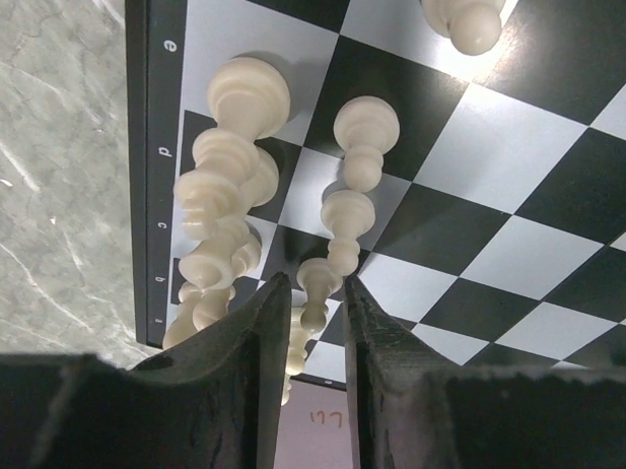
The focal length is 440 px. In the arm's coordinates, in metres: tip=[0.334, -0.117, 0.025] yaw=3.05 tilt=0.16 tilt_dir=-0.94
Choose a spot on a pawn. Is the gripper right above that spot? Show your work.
Pawn: pixel (366, 119)
Going straight down, the gripper lands at: (316, 279)
Offset right in the picture: about 0.014 m
Offset up in the picture: about 0.063 m
Picture right, in the arm's axes = (cos(yaw), sin(yaw)) = (cos(3.05), sin(3.05)) = (-0.996, 0.091)
Picture up, in the arm's axes = (-sin(yaw), cos(yaw)) = (-0.091, -0.996)
Move = offset right * picture right + offset up * picture up = 0.014 * (-0.996, 0.091) + 0.063 * (-0.091, -0.996) = (-0.020, -0.061) m
New position = tip + move = (0.334, -0.117) + (-0.020, -0.061) = (0.314, -0.178) m
Distance to move = sqrt((-0.020)^2 + (-0.061)^2) = 0.064 m
Lined up (within 0.02 m)? 0.064 >= 0.02, so no
